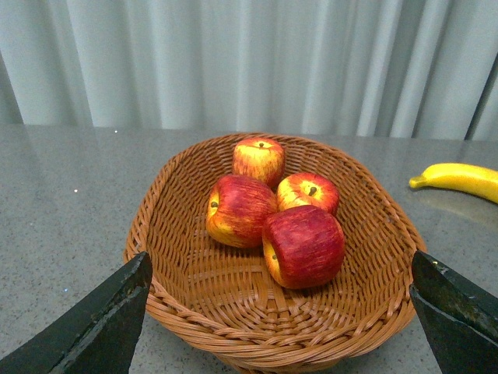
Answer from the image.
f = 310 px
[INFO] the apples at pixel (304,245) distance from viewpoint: 23 cm
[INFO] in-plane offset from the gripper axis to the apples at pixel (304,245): 3 cm to the right, 8 cm down
